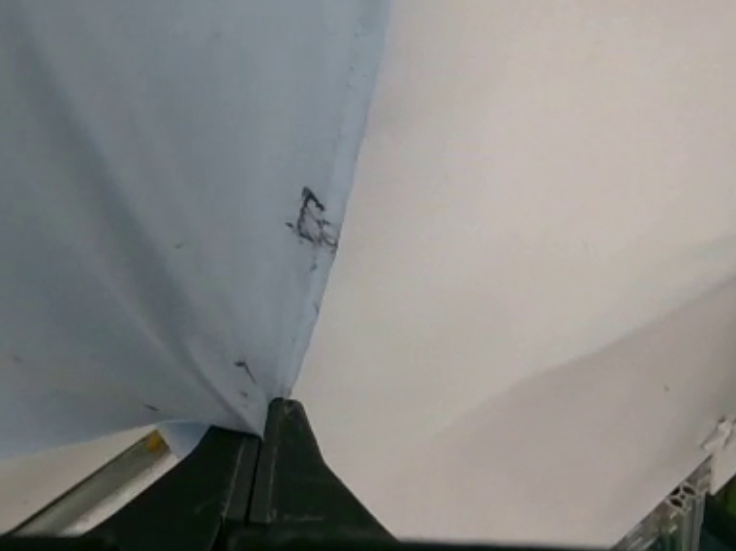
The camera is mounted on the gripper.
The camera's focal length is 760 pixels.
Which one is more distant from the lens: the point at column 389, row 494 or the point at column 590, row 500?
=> The point at column 590, row 500.
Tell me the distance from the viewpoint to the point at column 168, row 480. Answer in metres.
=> Around 0.094 m.
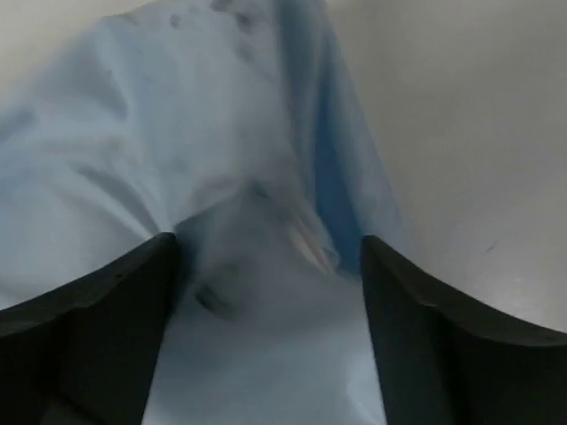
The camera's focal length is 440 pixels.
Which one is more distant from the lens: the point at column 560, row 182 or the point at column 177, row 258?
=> The point at column 560, row 182.
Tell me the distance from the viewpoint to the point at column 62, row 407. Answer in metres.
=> Around 0.076 m.
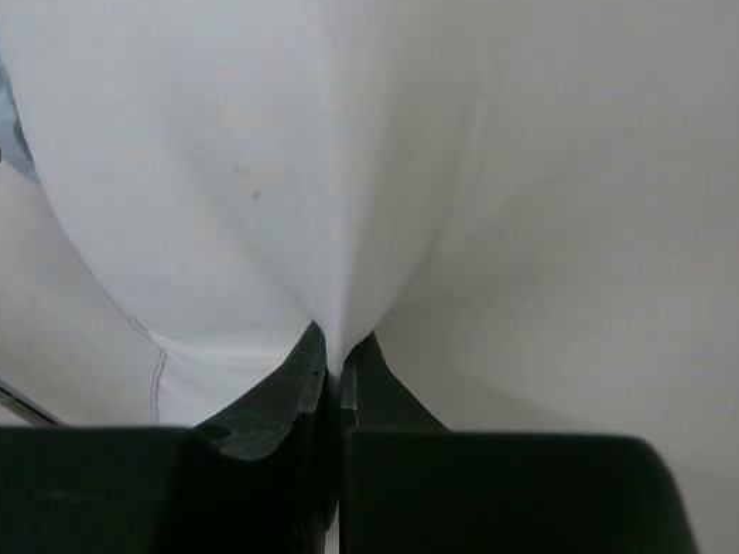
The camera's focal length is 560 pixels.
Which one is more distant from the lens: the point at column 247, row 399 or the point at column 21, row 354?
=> The point at column 21, row 354.
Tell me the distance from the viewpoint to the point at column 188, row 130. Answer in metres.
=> Around 0.167 m.
